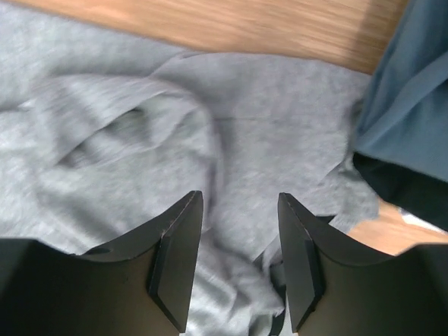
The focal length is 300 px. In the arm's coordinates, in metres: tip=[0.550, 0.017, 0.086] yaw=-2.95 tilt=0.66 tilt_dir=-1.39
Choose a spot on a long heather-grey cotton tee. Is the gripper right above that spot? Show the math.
Long heather-grey cotton tee: at (118, 122)
Going straight down, the gripper lands at: (239, 170)
Gap right in the image ≈ -0.072 m
Gap up in the image ≈ 0.034 m
Image right, in the arm's axes = (cos(yaw), sin(yaw)) = (cos(-2.95), sin(-2.95)) = (-0.982, -0.190)
Image up, in the arm's axes = (-sin(yaw), cos(yaw)) = (0.190, -0.982)
Move = gap right × image right + gap up × image up = -0.072 × (-0.982, -0.190) + 0.034 × (0.190, -0.982) = (0.077, -0.020) m
Target = tip + move = (0.550, 0.017) + (0.077, -0.020) = (0.627, -0.003) m
Length of the move = √(0.077² + (-0.020)²) = 0.080 m
Lined up (within 0.02 m)? 0.080 ≥ 0.02, so no
